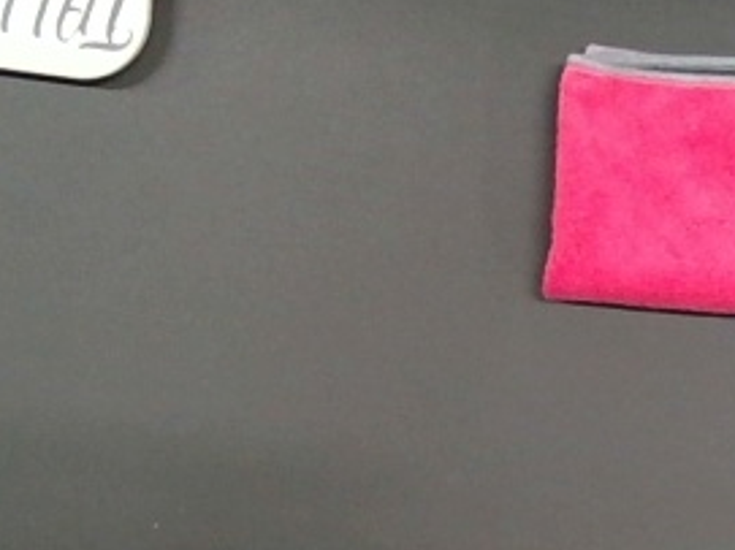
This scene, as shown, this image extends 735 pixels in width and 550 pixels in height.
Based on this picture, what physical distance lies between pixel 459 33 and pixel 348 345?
16.5cm

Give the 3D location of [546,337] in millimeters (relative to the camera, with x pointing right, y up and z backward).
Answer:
(91, -32, -529)

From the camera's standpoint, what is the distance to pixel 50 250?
1.909ft

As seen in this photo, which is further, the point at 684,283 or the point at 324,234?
the point at 324,234

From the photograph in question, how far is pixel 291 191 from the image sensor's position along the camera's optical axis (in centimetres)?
55.3

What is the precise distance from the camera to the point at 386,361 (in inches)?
21.55

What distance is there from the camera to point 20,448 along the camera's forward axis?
59.3cm

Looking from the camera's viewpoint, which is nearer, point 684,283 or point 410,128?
point 684,283

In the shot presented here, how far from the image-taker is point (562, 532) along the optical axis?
1.748 feet

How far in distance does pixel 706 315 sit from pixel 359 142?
195 millimetres

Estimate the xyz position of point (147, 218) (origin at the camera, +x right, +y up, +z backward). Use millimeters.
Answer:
(-111, 28, -570)

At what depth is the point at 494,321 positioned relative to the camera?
53.4 centimetres

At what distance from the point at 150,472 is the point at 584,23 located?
0.33 metres

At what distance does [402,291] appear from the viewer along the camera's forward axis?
0.54m

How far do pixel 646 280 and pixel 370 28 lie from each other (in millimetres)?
185

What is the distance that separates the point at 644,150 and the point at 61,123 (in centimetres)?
29.7

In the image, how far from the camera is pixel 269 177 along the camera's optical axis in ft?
1.82

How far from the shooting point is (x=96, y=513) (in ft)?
1.92

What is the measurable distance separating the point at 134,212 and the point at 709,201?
0.29m

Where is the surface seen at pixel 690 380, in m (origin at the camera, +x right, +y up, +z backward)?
(0.163, -0.053, -0.515)
